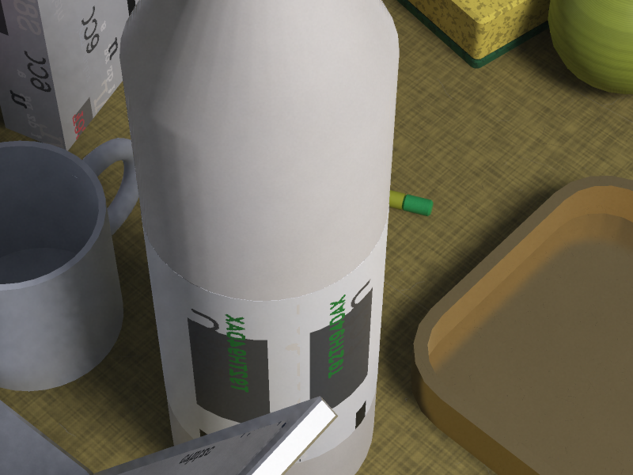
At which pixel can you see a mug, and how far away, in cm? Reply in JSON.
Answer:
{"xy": [42, 238], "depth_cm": 71.7}

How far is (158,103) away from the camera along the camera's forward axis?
1.525ft

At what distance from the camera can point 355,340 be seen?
1.863ft

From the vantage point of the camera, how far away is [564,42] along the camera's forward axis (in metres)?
0.758

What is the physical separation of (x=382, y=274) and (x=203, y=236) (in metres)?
0.091

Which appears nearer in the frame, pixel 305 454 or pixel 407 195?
pixel 305 454

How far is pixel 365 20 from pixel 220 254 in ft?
0.305

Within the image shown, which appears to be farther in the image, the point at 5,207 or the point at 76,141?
the point at 76,141

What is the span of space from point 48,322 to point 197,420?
8.4 centimetres

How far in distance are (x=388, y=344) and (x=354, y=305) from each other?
15.1 cm

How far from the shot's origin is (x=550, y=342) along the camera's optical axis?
27.29 inches

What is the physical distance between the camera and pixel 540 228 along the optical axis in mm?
712

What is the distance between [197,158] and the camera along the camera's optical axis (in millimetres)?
468

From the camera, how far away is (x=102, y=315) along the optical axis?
669mm

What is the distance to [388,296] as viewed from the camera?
712 mm

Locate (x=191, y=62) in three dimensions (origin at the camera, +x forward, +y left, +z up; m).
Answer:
(0.453, 0.037, 0.051)

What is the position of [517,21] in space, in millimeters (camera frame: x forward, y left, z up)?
(790, -103, 110)

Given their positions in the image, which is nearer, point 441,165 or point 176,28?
point 176,28
